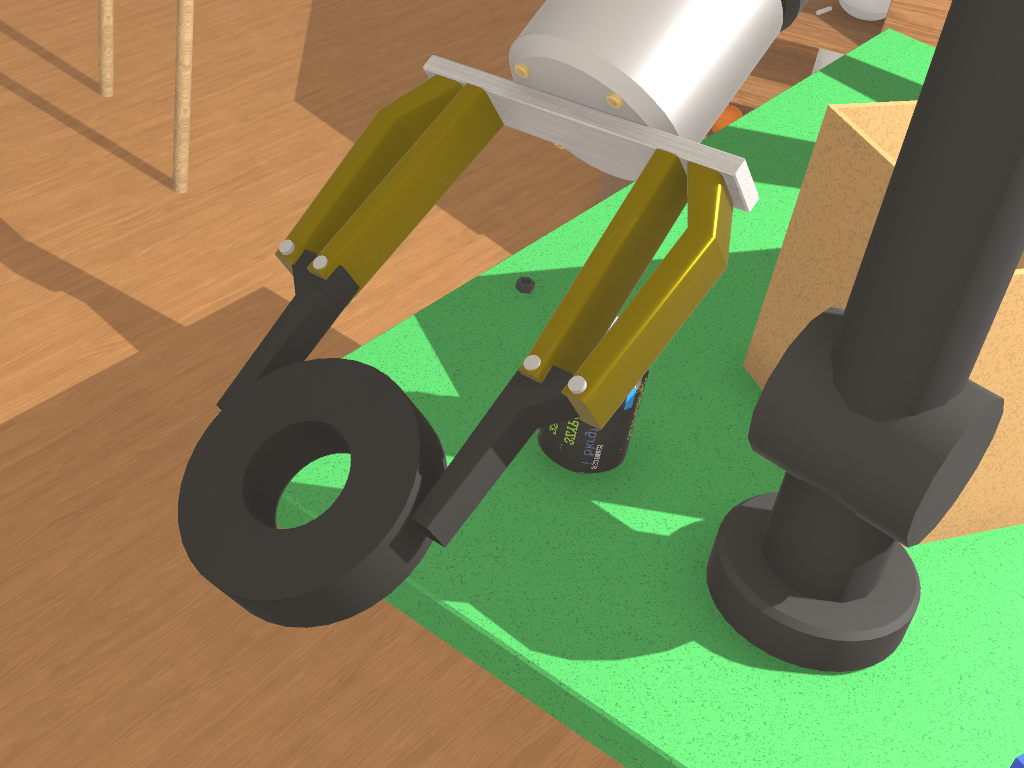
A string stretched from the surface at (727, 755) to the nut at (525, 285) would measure 0.441 m.
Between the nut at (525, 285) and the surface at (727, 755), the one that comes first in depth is the surface at (727, 755).
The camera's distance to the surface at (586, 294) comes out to 0.386 m.
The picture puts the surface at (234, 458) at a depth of 0.400 m.
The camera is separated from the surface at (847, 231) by 0.975 m.
